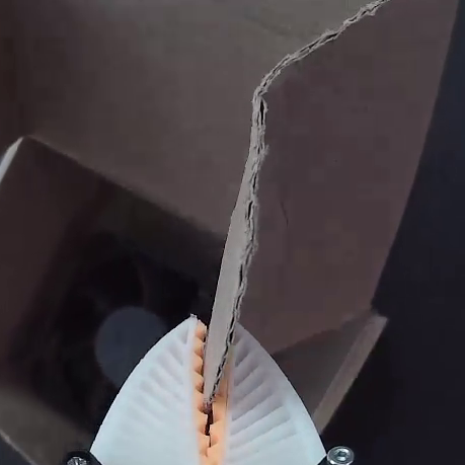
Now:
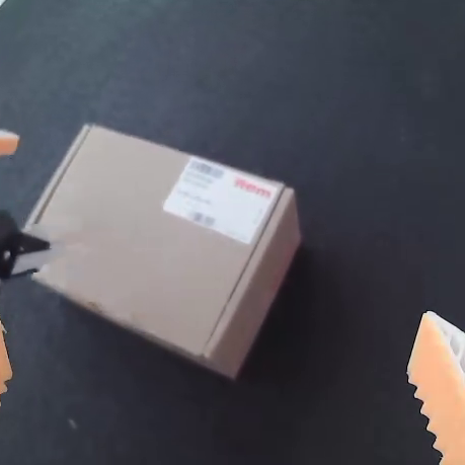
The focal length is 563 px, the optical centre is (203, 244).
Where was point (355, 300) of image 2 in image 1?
[444, 433]
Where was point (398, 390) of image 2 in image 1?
out of view
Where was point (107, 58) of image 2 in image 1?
out of view
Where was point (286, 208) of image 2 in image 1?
[359, 354]
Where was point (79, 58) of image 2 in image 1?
out of view
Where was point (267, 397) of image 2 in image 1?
out of view
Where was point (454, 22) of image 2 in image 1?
out of view
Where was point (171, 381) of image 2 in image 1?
out of view
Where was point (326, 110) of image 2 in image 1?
[448, 87]
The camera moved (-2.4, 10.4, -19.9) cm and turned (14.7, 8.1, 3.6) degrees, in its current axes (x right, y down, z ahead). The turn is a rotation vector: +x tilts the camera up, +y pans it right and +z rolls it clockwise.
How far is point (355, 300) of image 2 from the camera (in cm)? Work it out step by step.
Match in image 1: (444, 433)
Lens distortion: too large to triangulate
Depth: about 42.3 cm
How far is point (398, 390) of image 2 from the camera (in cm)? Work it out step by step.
Match in image 1: out of view, so can't triangulate
Depth: about 38.6 cm
